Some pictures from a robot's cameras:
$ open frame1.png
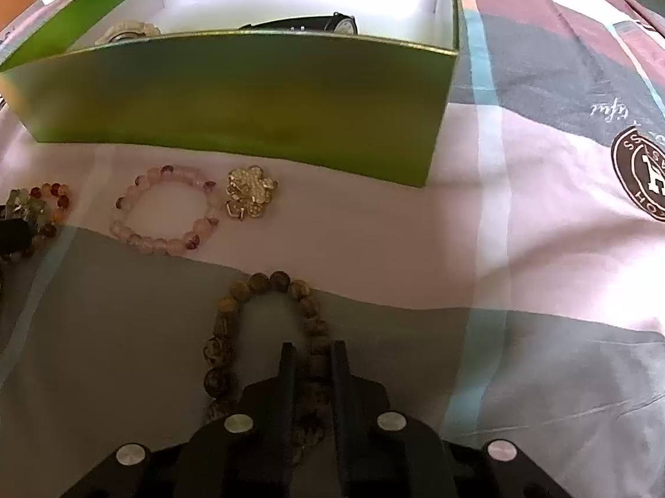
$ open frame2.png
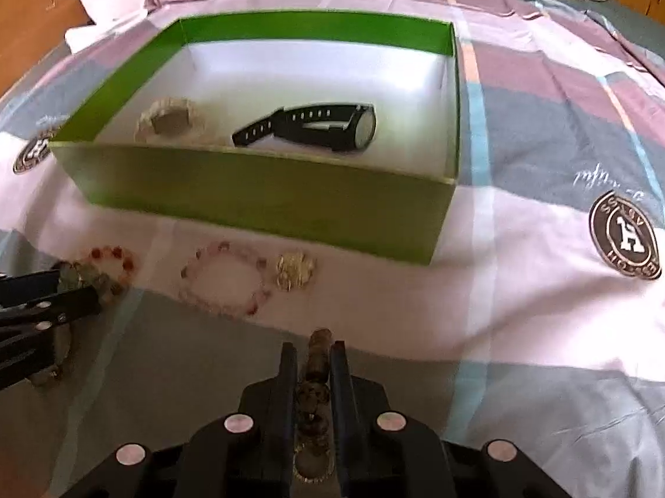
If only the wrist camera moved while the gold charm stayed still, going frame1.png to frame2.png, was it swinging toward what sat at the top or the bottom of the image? the top
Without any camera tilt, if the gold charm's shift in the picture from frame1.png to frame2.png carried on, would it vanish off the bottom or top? bottom
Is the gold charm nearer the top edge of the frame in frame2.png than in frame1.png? no
